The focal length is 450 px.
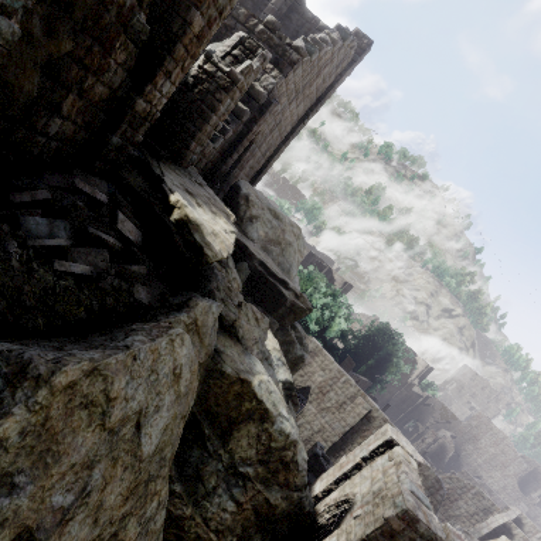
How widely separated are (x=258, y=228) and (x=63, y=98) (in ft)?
43.9

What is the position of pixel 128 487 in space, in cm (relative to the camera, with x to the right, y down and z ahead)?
(-235, 362, 684)

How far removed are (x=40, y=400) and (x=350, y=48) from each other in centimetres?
2623

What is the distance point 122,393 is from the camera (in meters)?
6.03

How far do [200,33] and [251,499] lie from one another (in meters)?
10.9

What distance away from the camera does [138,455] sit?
22.8 ft

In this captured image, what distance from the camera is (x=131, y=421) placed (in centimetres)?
657

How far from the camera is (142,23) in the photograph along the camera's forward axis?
8897 millimetres

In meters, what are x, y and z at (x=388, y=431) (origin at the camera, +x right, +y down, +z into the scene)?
(4.10, 5.78, 16.22)

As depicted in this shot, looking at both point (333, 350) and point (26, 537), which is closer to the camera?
point (26, 537)

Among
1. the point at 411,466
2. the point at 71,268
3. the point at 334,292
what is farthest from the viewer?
the point at 334,292

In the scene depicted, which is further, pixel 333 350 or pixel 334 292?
pixel 333 350

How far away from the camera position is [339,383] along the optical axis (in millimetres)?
35738

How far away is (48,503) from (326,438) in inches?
1247

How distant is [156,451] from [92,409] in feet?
8.39

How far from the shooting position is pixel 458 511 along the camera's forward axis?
37.0 m

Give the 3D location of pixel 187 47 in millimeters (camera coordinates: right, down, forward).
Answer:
(-1874, -4720, 10396)

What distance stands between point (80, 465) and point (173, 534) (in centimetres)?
543

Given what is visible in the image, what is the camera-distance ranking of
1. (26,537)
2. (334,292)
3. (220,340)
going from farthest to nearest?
1. (334,292)
2. (220,340)
3. (26,537)

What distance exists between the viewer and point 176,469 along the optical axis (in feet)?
32.4

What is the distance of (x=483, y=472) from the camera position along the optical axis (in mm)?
81219

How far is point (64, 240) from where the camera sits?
7.83 metres

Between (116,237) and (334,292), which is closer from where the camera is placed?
(116,237)
